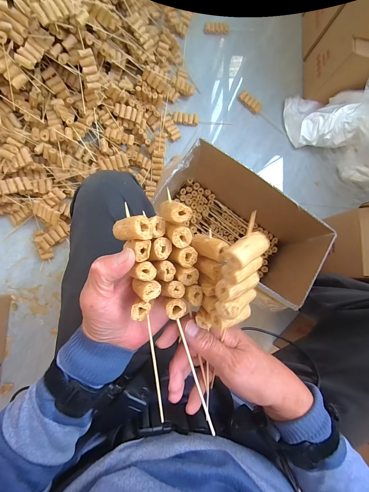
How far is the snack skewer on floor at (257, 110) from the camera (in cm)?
89.7
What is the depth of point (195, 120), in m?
0.84
